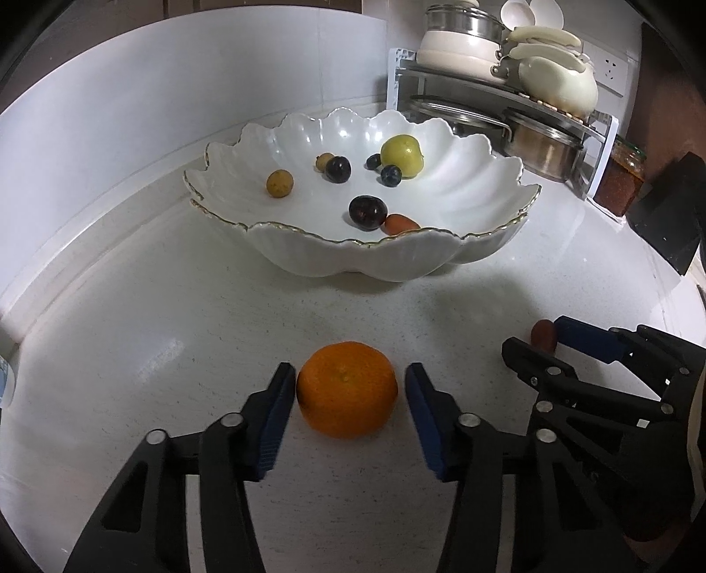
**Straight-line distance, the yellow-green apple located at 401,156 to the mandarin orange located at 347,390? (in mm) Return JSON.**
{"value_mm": 236}

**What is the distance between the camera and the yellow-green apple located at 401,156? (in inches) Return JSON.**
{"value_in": 9.6}

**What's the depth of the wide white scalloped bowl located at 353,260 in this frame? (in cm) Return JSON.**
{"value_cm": 12.6}

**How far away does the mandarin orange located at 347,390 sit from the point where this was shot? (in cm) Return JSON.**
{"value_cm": 10.0}

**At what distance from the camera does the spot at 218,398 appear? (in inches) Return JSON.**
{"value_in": 5.1}

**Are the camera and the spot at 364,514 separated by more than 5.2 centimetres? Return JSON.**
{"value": true}

